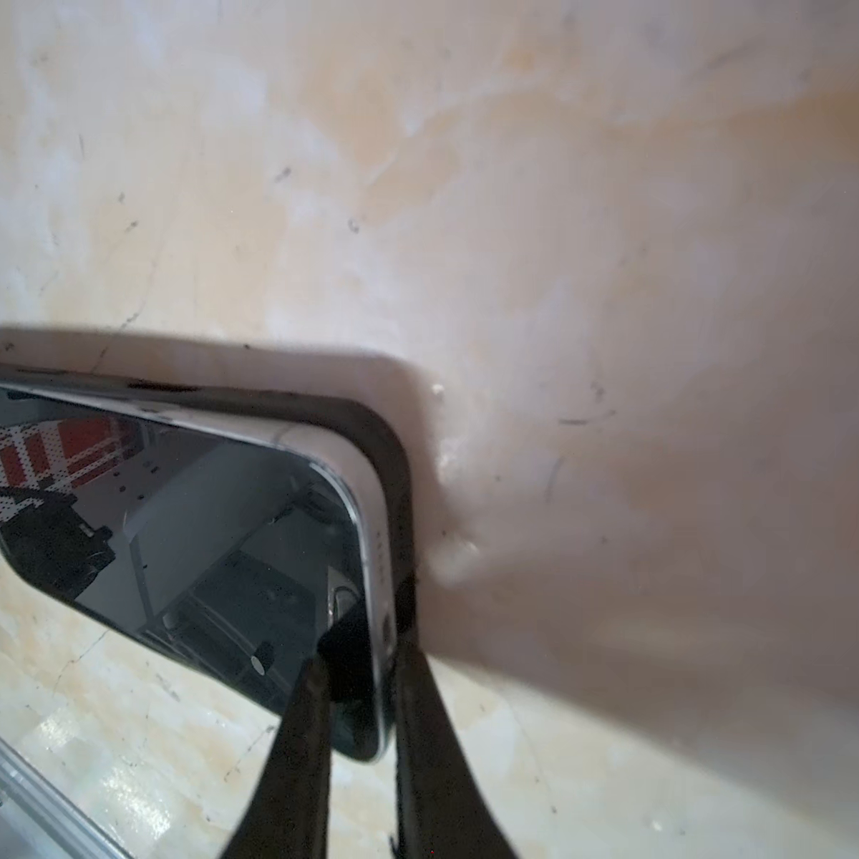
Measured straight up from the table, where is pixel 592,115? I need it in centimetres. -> 0.0
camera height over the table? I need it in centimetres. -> 6.9
